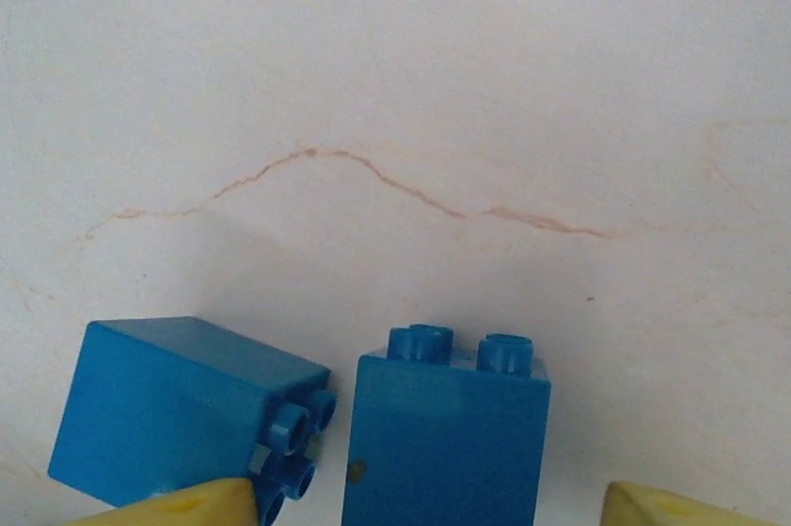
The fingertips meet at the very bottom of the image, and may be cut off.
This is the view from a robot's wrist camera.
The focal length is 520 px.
What is the current distance between the fingertips and the blue lego seen at [450, 421]?
0.020 metres
